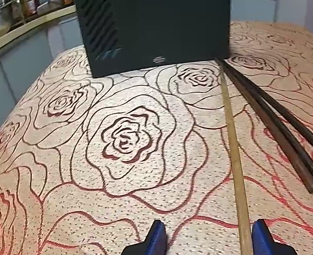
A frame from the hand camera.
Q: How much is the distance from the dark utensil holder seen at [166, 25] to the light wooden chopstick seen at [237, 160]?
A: 222 mm
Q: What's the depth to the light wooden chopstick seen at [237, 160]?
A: 159 mm
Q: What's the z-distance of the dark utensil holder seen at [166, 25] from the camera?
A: 299 mm
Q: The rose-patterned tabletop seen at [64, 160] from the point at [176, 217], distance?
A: 117 mm
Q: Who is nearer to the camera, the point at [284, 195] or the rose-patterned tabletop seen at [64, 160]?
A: The point at [284, 195]
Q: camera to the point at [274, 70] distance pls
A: 281 mm
